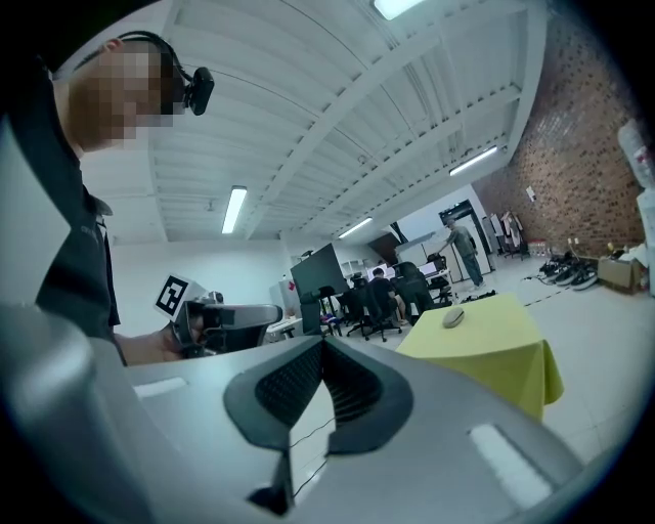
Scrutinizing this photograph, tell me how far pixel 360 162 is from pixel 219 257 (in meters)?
3.31

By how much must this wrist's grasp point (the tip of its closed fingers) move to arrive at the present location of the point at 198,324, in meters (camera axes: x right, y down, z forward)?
(-0.166, 0.036, 0.055)

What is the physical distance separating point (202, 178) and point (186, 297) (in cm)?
236.8

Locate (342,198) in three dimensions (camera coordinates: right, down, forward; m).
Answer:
(0.329, -1.311, 3.183)

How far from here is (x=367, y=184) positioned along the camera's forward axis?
275.7 cm

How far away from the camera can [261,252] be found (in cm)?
354.5

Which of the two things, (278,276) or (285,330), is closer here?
(285,330)

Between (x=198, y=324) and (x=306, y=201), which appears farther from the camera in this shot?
(x=306, y=201)

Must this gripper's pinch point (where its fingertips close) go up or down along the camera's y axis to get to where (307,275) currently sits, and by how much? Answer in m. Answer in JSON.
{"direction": "down", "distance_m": 0.238}

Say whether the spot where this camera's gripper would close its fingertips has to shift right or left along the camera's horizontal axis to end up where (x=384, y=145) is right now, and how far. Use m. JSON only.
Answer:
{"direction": "right", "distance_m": 0.912}

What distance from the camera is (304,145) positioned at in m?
1.64

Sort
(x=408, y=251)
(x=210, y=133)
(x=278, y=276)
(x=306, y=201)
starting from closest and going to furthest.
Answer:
(x=210, y=133)
(x=306, y=201)
(x=278, y=276)
(x=408, y=251)

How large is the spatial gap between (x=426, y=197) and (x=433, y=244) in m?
1.67

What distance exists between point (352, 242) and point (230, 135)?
4.70 metres

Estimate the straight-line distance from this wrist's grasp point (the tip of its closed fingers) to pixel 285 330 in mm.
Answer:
2443

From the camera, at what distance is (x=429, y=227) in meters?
5.38

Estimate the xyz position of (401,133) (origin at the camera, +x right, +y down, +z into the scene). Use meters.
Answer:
(1.128, -1.896, 1.816)

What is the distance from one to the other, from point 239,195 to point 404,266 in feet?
7.17

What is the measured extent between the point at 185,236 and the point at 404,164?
4.71 metres

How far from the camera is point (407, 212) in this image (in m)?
4.14

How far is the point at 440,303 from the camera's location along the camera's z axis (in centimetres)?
163.5

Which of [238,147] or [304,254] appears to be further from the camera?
[304,254]

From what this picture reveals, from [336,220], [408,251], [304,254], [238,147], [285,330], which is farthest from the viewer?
[408,251]

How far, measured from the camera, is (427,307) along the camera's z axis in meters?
1.60

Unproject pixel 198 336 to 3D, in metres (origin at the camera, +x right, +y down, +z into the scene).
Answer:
(-0.172, 0.103, 0.157)

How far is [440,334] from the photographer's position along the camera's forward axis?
601 mm

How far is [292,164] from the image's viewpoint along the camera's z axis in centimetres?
185.9
